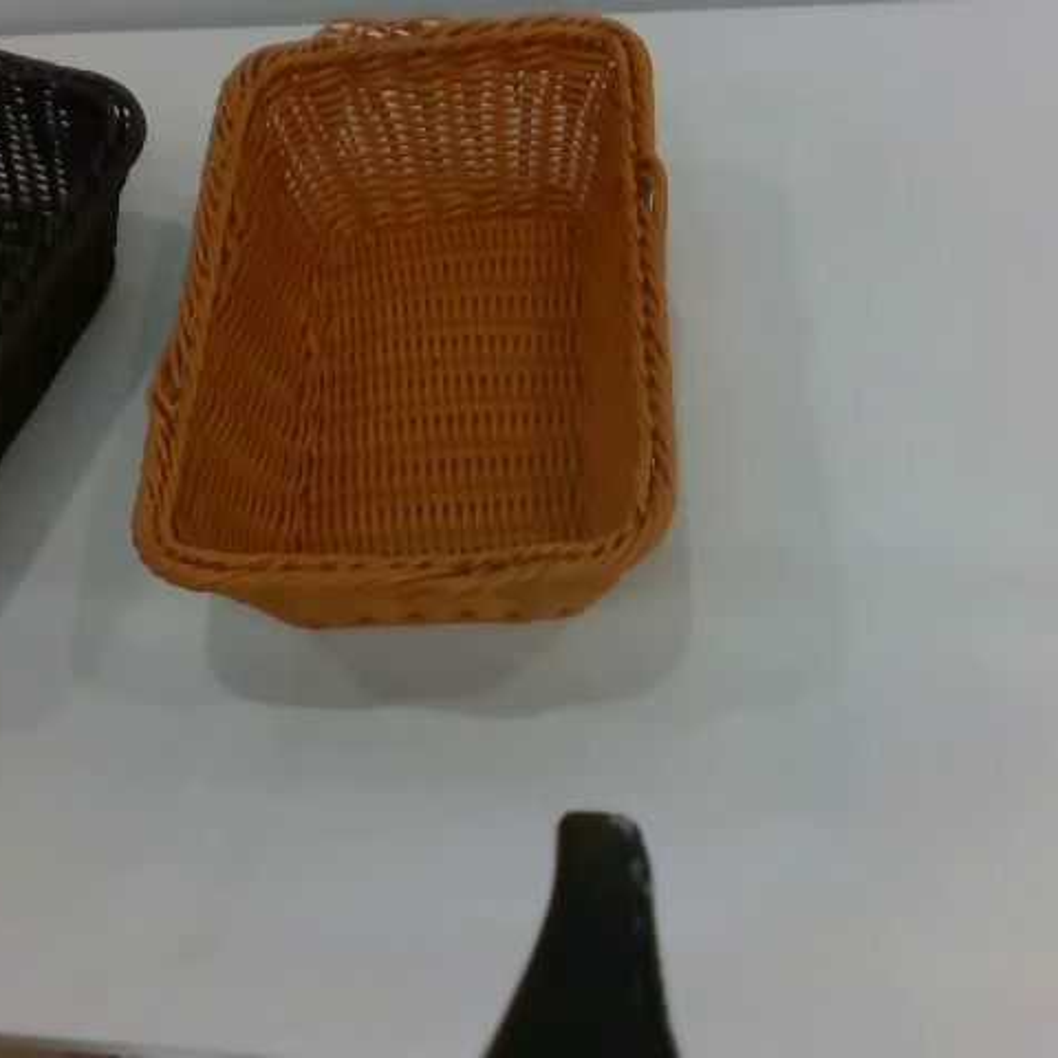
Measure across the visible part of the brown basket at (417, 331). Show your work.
Real size ≈ 18.7 cm
Opposite edges: (176, 328), (666, 317)
Size in pixels = √((666 − 176)² + (328 − 317)²) = 490 px
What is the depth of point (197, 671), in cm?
53.8
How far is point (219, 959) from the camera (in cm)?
47.9
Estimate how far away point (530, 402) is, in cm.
57.8
